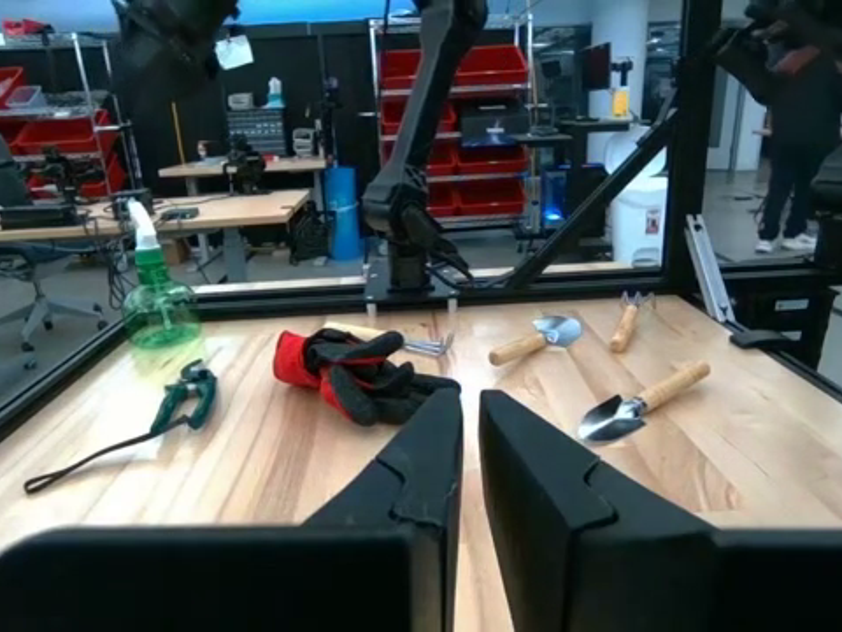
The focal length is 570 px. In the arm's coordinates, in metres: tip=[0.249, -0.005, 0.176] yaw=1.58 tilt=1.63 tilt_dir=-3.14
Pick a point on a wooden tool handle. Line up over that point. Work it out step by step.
Wooden tool handle: pixel (663, 392)
Going straight down, the gripper lands: below the image
Offset right in the image: about 0.191 m
Offset up in the image: about 0.346 m
Image right, in the arm's axes = (cos(yaw), sin(yaw)) = (cos(1.58), sin(1.58)) = (-0.009, 1.000)
Image up, in the arm's axes = (-sin(yaw), cos(yaw)) = (-1.000, -0.009)
Move = offset right * image right + offset up * image up = 0.191 * (-0.009, 1.000) + 0.346 * (-1.000, -0.009) = (-0.348, 0.188) m
Goal = tip + move = (0.249, -0.005) + (-0.348, 0.188) = (-0.099, 0.183) m
Distance to move = sqrt((-0.348)^2 + 0.188^2) = 0.396 m
Lined up to begin with (within 0.02 m)? 0.396 >= 0.02, so no
